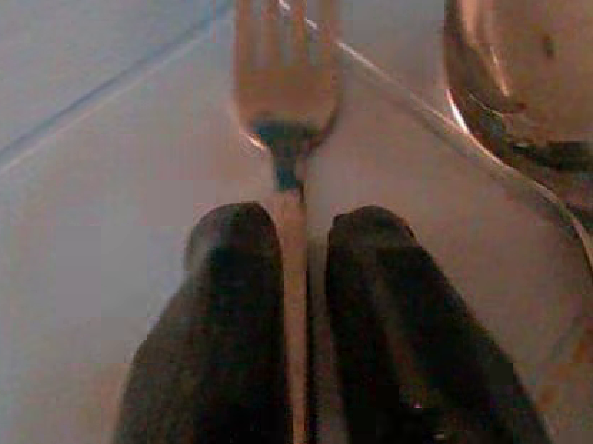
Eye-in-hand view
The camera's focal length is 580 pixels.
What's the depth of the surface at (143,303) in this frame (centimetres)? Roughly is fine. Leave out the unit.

10

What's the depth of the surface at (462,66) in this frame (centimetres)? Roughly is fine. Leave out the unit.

12

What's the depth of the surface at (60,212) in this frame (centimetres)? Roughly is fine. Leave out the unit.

11

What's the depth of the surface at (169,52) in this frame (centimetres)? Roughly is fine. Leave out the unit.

13

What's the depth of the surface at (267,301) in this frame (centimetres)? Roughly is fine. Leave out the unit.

7

